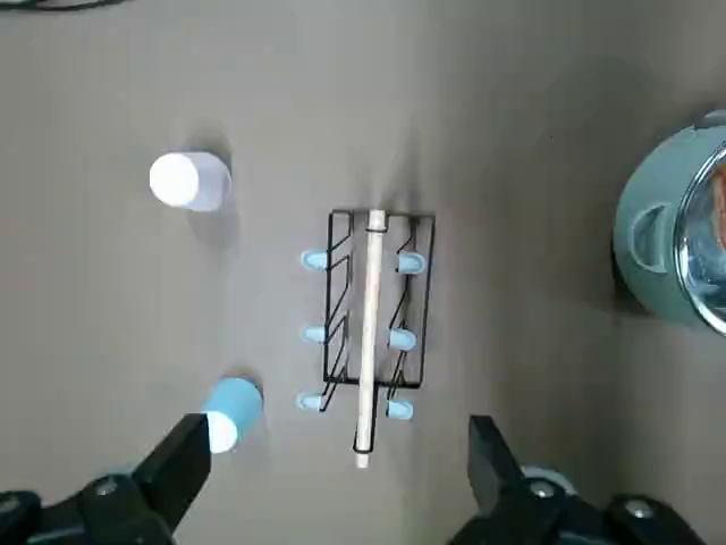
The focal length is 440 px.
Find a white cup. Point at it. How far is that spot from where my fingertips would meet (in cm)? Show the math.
Where the fingertips would meet: at (341, 421), depth ≈ 15.6 cm
White cup: at (193, 181), depth ≈ 48.4 cm
Forward = object depth − fingertip depth = 48.4 − 15.6 = 32.8 cm
Right of the fingertips ≈ -18.1 cm
Down from the fingertips ≈ -15.8 cm
Distance = √(forward² + right² + down²) = √(32.8² + (-18.1)² + (-15.8)²) = 40.7 cm
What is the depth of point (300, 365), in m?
0.603
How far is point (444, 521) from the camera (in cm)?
63.3
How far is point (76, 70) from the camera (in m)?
0.546
